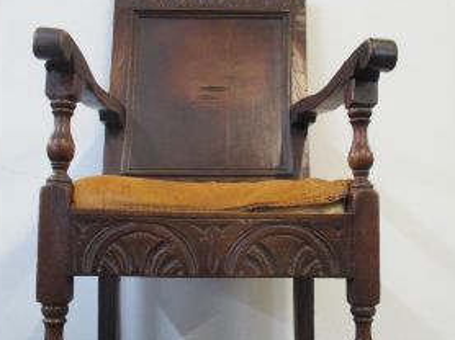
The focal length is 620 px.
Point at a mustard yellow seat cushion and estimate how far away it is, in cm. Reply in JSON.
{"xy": [208, 195], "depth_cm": 104.6}
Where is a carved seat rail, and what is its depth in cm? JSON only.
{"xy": [215, 244], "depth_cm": 101.5}
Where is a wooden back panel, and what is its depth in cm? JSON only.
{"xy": [208, 80], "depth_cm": 147.4}
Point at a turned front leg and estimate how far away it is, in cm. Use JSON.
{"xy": [364, 275], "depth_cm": 102.8}
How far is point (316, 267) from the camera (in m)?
1.023
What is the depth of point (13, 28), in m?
1.630
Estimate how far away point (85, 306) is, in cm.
162.3
